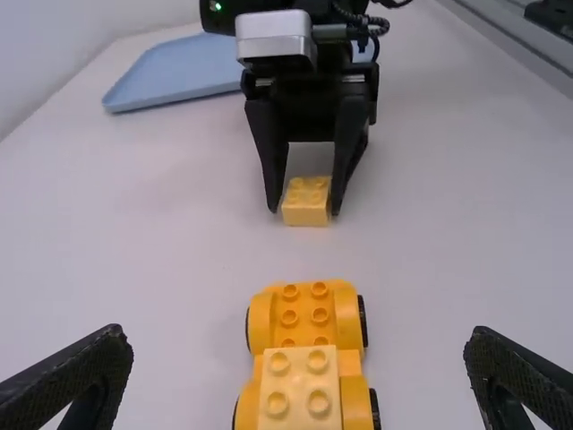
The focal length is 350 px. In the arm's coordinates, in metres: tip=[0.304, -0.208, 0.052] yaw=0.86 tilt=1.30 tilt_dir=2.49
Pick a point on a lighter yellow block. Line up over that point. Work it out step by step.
Lighter yellow block: at (300, 390)
Going straight down, the gripper lands at: (328, 413)
Error right in the picture: about -0.010 m
Error up in the picture: about 0.010 m
Picture right, in the arm's axes = (cos(yaw), sin(yaw)) = (cos(0.86), sin(0.86)) = (0.652, 0.758)
Picture up, in the arm's axes = (-sin(yaw), cos(yaw)) = (-0.758, 0.652)
Move = error right * picture right + error up * picture up = -0.010 * (0.652, 0.758) + 0.010 * (-0.758, 0.652) = (-0.014, -0.001) m
Target = tip + move = (0.304, -0.208) + (-0.014, -0.001) = (0.290, -0.209) m
Distance to move = sqrt((-0.014)^2 + (-0.001)^2) = 0.014 m
Lined up before the move (within 0.02 m)? 0.014 < 0.02, so yes
